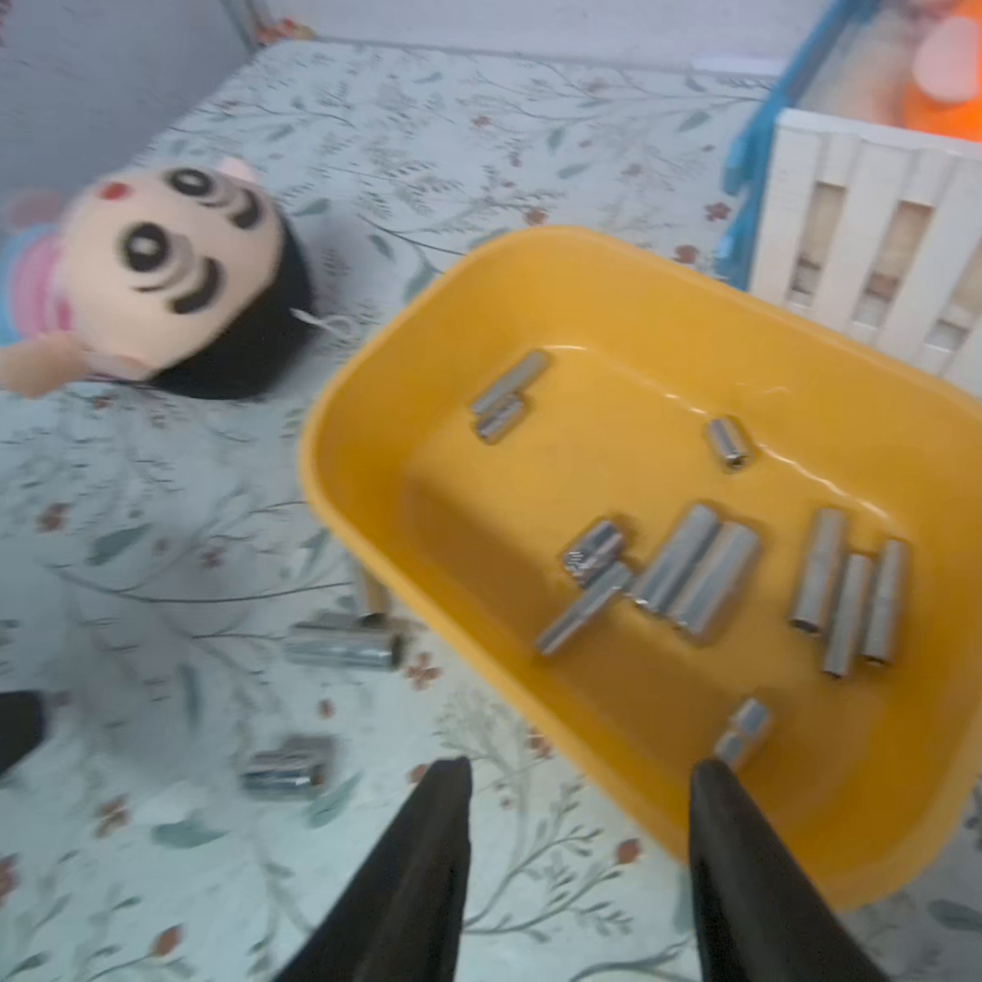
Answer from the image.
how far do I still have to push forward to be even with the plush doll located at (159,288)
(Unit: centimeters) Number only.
19.8
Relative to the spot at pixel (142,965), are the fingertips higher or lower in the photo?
higher
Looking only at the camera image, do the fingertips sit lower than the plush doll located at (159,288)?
yes
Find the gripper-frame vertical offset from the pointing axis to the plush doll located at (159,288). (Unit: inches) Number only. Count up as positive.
1.9
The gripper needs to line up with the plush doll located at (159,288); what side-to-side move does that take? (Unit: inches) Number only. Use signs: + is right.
-7.6
